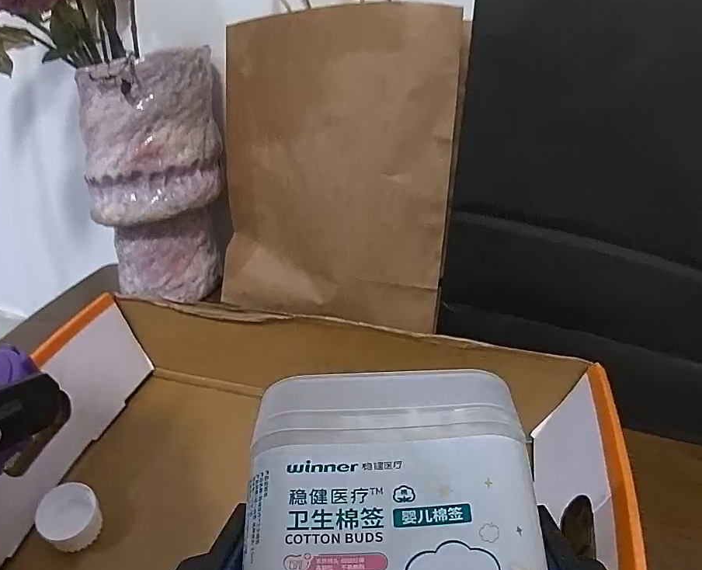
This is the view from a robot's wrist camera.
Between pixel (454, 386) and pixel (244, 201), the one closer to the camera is pixel (454, 386).
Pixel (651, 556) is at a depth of 0.193 m.
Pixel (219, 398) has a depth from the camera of 0.316 m.
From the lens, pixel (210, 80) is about 0.389 m away.
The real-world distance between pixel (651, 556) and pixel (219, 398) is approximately 0.295 m.
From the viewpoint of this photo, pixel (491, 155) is 0.268 m away.
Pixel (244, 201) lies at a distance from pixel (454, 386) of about 0.350 m.
